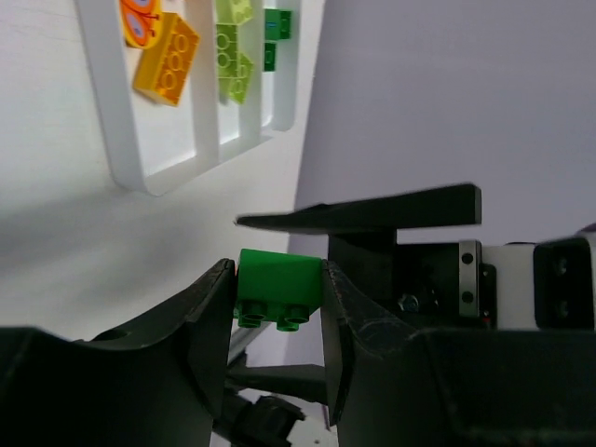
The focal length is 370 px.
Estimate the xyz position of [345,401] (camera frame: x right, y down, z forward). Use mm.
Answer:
(11, 34, 71)

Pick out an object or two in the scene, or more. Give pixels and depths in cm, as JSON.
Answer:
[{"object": "tray", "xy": [120, 139], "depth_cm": 27.3}]

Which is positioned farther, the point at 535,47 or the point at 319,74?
the point at 319,74

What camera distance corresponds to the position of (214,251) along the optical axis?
18.40 inches

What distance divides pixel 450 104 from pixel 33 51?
1.792 ft

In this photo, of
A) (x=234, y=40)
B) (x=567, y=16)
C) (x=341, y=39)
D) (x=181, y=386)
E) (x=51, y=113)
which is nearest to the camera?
(x=181, y=386)

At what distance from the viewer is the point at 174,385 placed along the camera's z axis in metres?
0.07

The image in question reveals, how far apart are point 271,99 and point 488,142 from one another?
1.130 feet

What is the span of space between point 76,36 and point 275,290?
229 mm

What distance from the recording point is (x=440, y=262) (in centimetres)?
20.0

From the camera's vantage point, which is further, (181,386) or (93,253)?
(93,253)

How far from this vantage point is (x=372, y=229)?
0.637ft

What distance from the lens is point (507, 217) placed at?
1.899 feet

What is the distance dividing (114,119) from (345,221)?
19.1cm

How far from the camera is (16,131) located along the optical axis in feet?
0.74

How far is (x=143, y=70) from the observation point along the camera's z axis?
283mm

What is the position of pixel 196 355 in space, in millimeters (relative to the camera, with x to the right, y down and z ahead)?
(-22, 29, 84)

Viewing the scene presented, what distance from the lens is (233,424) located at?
506 millimetres
